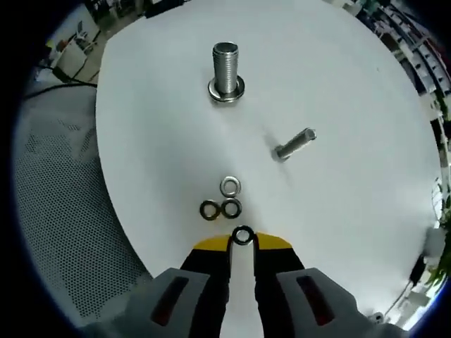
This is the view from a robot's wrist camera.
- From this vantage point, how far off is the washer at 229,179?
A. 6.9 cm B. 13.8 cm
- B
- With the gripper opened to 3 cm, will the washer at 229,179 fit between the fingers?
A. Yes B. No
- A
